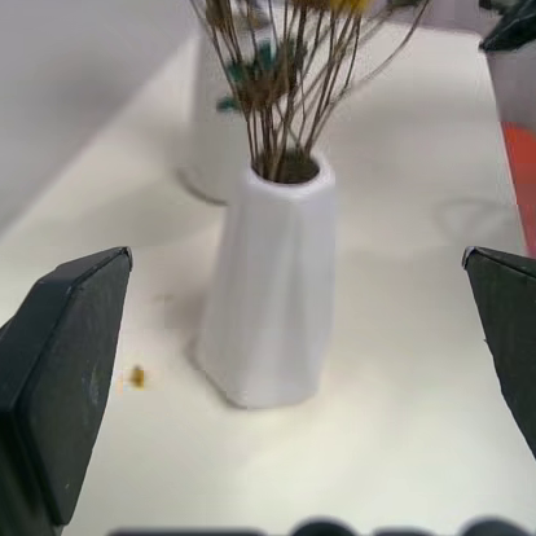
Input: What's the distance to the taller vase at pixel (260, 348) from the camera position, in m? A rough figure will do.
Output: I'd say 0.25 m.
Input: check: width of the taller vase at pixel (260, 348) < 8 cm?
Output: yes
